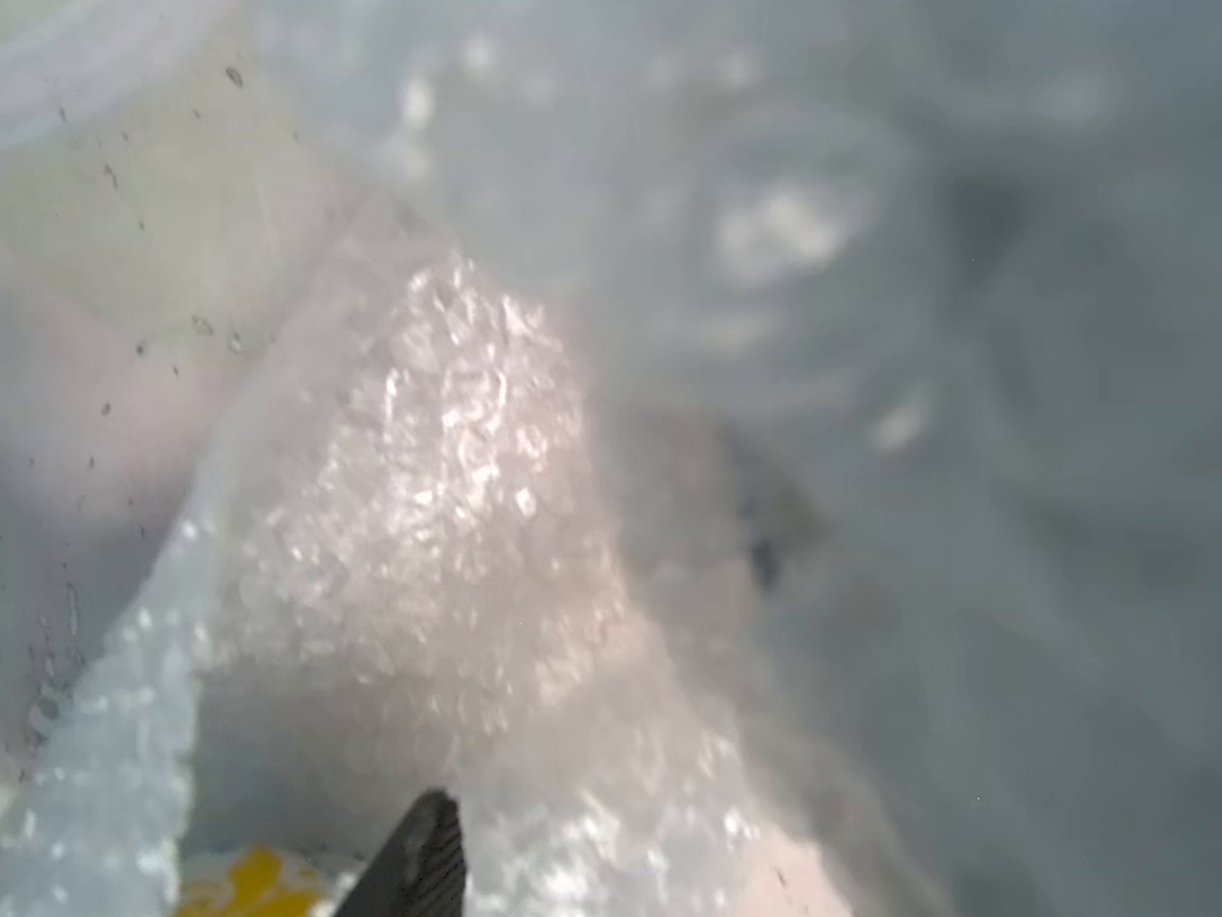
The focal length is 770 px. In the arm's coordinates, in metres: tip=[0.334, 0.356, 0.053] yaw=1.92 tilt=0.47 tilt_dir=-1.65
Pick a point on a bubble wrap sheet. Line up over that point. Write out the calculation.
Bubble wrap sheet: at (387, 620)
Going straight down, the gripper lands at: (725, 641)
Offset right in the image ≈ -0.063 m
Offset up in the image ≈ -0.008 m, after correcting for the viewing angle (in raw pixels, the point is above the landing spot)
Image right, in the arm's axes = (cos(yaw), sin(yaw)) = (cos(1.92), sin(1.92)) = (-0.342, 0.940)
Image up, in the arm's axes = (-sin(yaw), cos(yaw)) = (-0.940, -0.342)
Move = offset right × image right + offset up × image up = -0.063 × (-0.342, 0.940) + (-0.008) × (-0.940, -0.342) = (0.029, -0.056) m
Target = tip + move = (0.334, 0.356) + (0.029, -0.056) = (0.363, 0.300) m
Length of the move = √(0.029² + (-0.056)²) = 0.063 m
Lined up already (within 0.02 m)? 0.063 ≥ 0.02, so no
